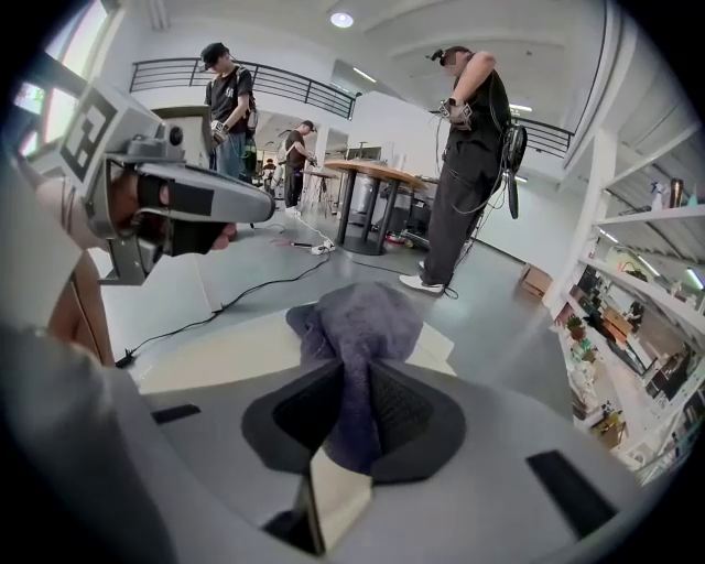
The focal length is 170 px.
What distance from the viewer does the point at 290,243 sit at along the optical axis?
1.436 meters

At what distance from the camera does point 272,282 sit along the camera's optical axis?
2.895 ft

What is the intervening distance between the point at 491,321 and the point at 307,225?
2232 mm

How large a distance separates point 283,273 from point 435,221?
0.992 m

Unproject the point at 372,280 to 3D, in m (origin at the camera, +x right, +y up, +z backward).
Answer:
(0.127, -0.026, -1.131)

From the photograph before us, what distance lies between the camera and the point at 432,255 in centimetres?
100.9

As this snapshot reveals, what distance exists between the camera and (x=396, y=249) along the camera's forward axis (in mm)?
1877

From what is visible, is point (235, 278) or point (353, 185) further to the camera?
point (353, 185)

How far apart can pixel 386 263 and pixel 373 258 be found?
0.421 ft

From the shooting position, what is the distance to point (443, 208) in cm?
85.7

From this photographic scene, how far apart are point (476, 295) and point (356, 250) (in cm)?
116.1

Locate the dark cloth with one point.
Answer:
(358, 321)

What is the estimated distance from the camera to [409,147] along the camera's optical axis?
300.6 cm

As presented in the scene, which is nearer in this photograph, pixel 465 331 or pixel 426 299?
pixel 465 331

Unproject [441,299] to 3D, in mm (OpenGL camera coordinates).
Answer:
(610, -159, -1084)

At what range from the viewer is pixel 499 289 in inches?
58.12

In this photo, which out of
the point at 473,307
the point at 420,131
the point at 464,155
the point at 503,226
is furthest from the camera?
the point at 503,226

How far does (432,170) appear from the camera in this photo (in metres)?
2.822
